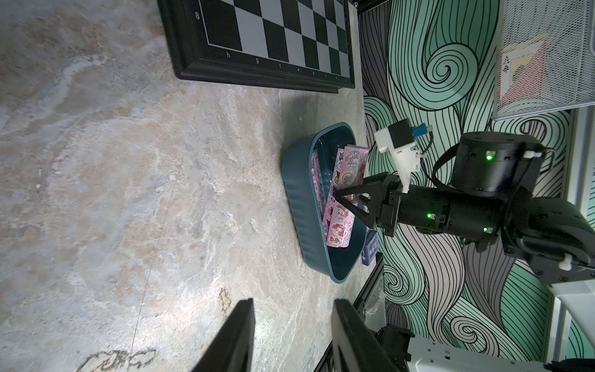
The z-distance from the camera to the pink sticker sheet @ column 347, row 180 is 14.7 in.
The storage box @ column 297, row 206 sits 12.9 in from the camera.
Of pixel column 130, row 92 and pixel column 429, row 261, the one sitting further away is pixel column 429, row 261.
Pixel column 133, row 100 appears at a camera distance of 7.3 in.
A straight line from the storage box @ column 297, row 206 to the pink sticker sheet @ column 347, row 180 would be 4.3 in long.
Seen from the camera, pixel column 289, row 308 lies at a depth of 13.9 in.
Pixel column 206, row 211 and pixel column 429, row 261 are 27.8 in apart.
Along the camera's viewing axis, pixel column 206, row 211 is 9.4 in out.
